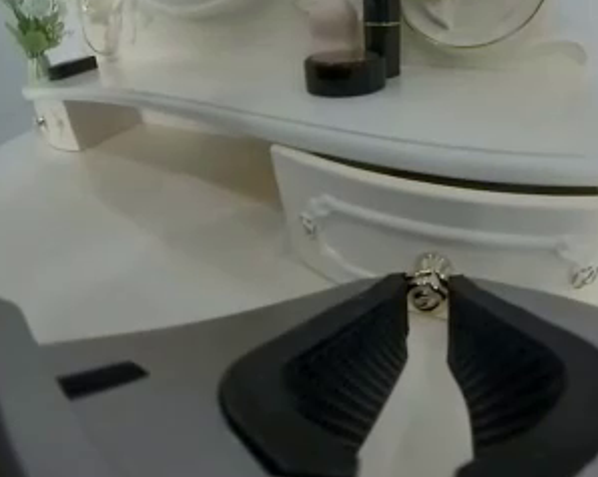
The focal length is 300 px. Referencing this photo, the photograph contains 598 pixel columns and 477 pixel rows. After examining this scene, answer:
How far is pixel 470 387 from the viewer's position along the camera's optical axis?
3.85 inches

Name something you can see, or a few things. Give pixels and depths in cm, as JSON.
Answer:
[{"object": "drawer", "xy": [384, 209], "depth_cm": 12.6}]

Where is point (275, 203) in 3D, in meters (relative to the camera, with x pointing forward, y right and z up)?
(0.250, -0.018, 0.027)

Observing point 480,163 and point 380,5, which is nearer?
point 480,163

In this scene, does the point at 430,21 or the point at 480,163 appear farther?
the point at 430,21

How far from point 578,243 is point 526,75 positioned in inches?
5.63

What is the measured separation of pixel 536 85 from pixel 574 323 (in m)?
0.162

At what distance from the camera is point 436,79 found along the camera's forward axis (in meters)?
0.162

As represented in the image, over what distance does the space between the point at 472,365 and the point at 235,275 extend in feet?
0.481

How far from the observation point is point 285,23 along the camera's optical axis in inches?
9.28

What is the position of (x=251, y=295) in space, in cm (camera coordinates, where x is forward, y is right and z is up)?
(19.1, -2.7, -3.3)

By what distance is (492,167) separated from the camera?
89 millimetres

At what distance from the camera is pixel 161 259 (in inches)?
9.03

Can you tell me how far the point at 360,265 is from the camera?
151mm

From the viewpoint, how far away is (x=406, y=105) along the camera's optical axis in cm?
13.3

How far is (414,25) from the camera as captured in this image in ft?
0.558

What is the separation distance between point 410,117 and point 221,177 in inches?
8.36

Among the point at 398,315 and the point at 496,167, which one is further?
the point at 398,315
